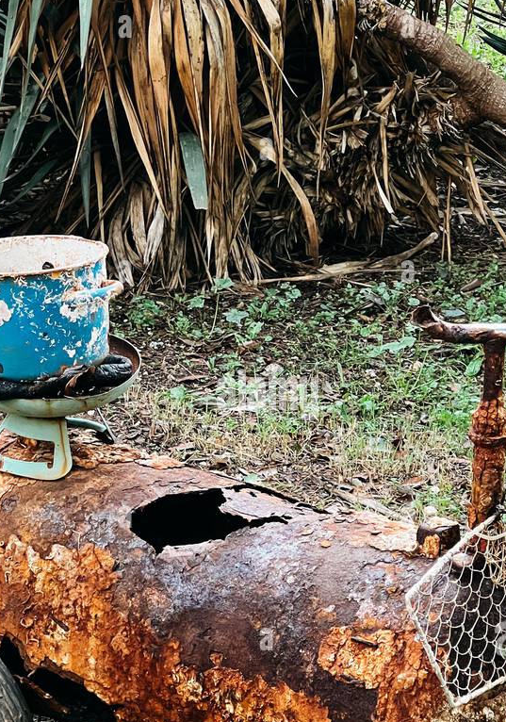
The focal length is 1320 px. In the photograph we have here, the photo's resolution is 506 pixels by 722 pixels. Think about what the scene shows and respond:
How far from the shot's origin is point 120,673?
2812mm

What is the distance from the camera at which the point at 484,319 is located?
597 cm

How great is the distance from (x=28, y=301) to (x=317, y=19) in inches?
141

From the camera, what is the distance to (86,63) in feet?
20.0

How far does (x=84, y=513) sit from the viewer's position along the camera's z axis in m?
2.95

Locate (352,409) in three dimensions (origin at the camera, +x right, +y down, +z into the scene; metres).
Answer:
(0.41, 0.20, 5.45)

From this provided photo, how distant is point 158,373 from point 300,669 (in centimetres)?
331

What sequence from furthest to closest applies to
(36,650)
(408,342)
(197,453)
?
(408,342), (197,453), (36,650)

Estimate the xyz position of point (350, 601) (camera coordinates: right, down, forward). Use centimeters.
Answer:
(19, 48, 258)

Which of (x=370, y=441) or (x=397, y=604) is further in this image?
(x=370, y=441)

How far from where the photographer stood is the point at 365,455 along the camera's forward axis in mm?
5034

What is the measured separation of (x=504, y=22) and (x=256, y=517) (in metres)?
6.31

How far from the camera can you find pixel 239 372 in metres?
5.81

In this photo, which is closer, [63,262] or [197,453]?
[63,262]

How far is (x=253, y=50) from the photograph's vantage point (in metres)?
6.55

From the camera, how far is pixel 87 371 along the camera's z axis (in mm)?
3006

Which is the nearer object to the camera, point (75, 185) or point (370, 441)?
point (370, 441)

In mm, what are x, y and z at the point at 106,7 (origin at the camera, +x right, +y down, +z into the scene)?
(-668, -1607, 6114)

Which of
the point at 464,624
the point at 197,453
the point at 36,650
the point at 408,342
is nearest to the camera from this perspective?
the point at 464,624

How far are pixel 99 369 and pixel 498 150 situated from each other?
545cm

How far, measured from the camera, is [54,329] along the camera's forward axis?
116 inches

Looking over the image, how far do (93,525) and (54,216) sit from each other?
4046mm

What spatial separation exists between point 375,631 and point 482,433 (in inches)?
17.1
